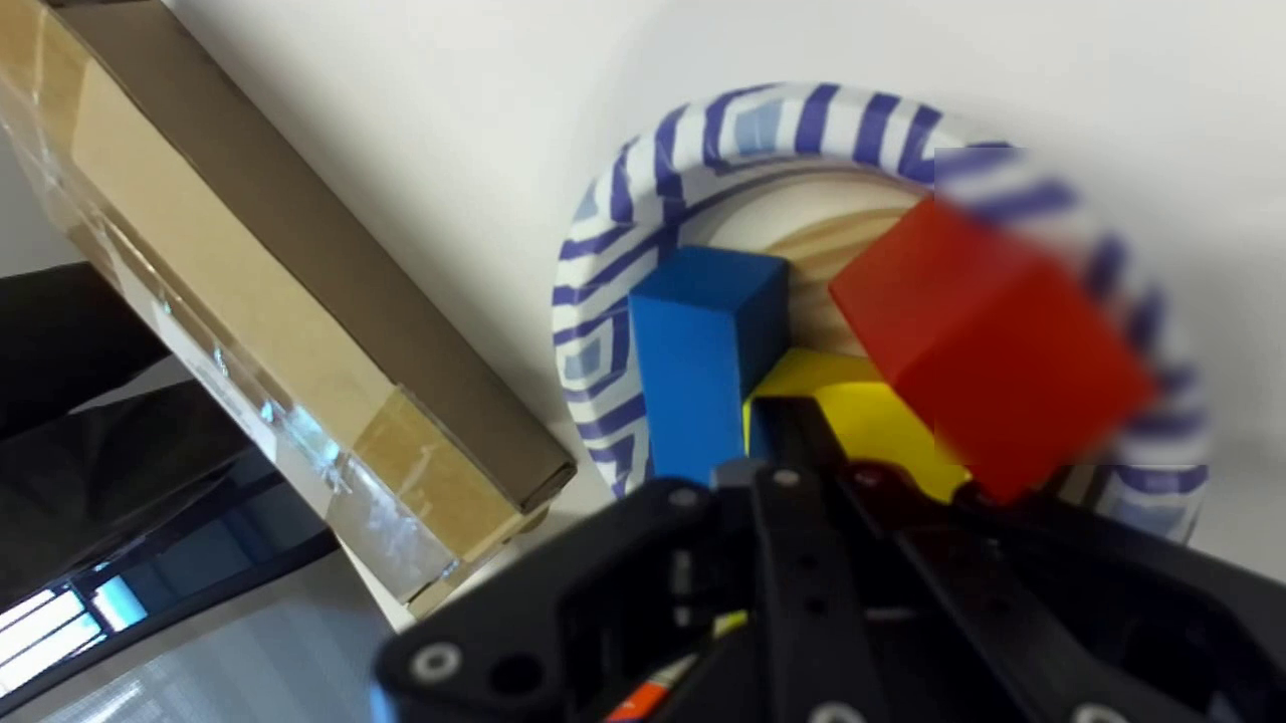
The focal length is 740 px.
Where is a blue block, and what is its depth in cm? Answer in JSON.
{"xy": [694, 376], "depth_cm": 17.9}
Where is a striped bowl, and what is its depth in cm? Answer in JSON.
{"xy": [592, 301], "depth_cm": 18.7}
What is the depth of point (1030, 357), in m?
0.112
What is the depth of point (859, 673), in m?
0.075
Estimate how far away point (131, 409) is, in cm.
100.5
